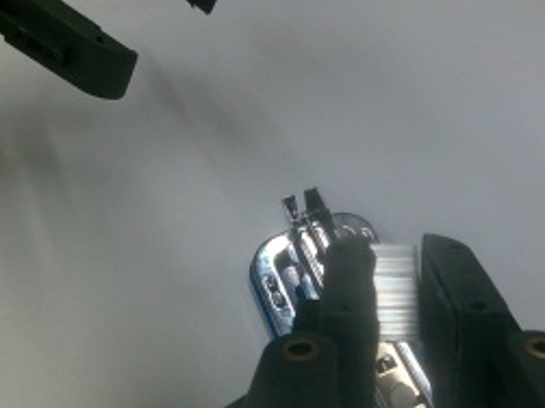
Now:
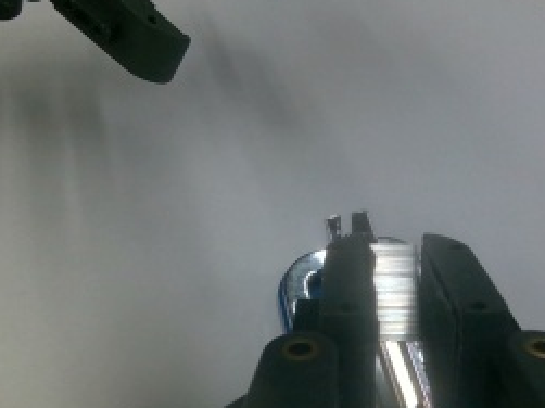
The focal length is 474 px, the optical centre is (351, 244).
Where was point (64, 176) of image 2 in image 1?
[26, 208]
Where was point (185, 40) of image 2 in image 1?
[133, 55]
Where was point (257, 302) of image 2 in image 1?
[230, 289]
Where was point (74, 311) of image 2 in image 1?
[55, 326]
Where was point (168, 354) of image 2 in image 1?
[152, 348]
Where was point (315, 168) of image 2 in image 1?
[267, 165]
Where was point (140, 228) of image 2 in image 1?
[108, 243]
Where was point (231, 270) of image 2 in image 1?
[201, 265]
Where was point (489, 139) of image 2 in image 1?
[421, 118]
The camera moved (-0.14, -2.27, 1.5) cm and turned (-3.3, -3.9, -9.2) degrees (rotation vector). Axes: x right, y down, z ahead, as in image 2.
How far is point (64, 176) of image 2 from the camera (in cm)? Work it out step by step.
Same point in image 1: (26, 208)
Lens distortion: small
With the camera's turn undone = (26, 208) rotated by (3.3, 3.9, 9.2) degrees = (80, 135)
Disparity in y = 135 - 176 = -41 px
Pixels from centre = 135 - 244 = -109 px
Depth = (focal length · move down - pixels from centre · move ahead) / disparity = (474 · (-2.27) - (-109) · 1.5) / (-41) = (-1075.98 - (-163.5)) / (-41) = -912.48 / (-41) = 22.3 cm
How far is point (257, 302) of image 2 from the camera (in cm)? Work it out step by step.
Same point in image 1: (230, 289)
Lens distortion: small
With the camera's turn undone = (230, 289) rotated by (3.3, 3.9, 9.2) degrees = (261, 244)
Disparity in y = 244 - 302 = -58 px
Pixels from centre = 244 - 244 = 0 px
Depth = (focal length · move down - pixels from centre · move ahead) / disparity = (474 · (-2.27) - 0 · 1.5) / (-58) = (-1075.98 - 0) / (-58) = -1075.98 / (-58) = 18.6 cm
